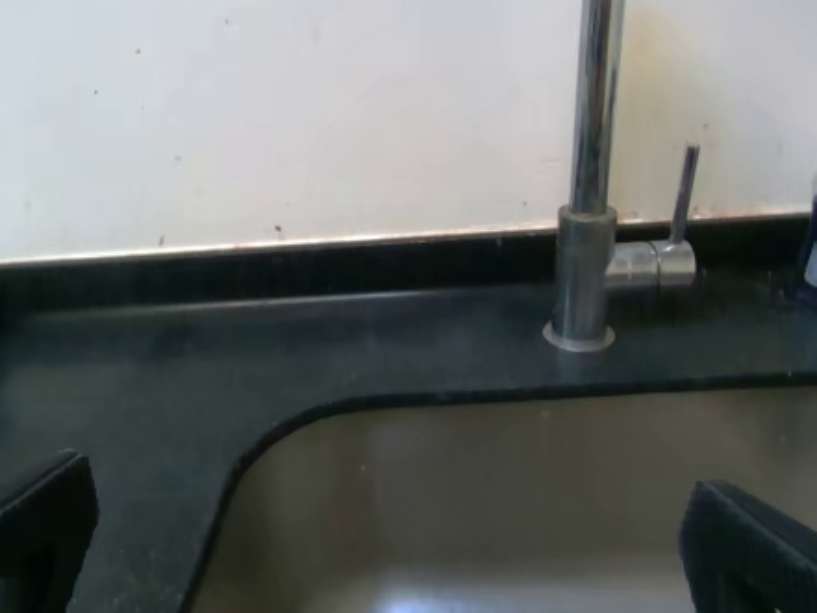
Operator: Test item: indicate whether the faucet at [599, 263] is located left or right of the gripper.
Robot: Right for the faucet at [599, 263].
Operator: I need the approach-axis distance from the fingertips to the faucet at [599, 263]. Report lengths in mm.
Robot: Looks like 292 millimeters.
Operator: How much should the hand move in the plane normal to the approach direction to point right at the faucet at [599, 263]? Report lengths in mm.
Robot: It's 134 millimeters to the right and 101 millimeters down in the gripper's frame.
